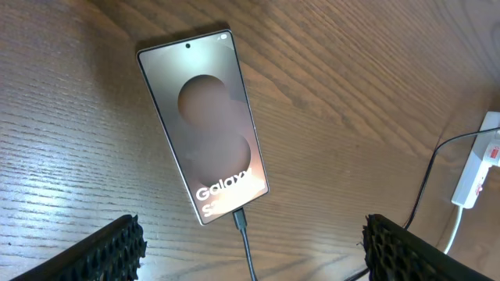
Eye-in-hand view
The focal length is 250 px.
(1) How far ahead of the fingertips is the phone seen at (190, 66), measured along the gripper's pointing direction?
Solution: Approx. 131 millimetres.
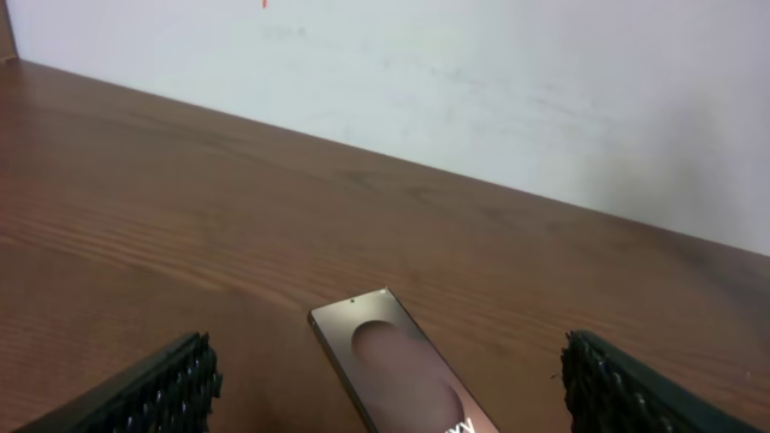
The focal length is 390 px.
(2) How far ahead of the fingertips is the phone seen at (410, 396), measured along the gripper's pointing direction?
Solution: Approx. 113 millimetres.
